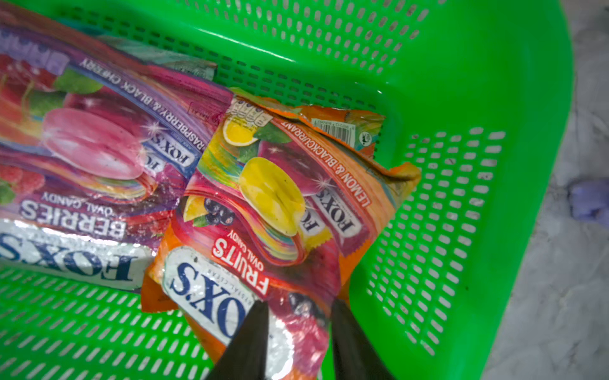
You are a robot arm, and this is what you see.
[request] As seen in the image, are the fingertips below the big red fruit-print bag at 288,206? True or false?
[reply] true
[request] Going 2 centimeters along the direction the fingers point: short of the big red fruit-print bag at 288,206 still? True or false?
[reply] true
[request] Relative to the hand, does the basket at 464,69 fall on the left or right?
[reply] right
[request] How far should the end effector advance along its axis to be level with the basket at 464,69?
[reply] ~8.4 centimeters
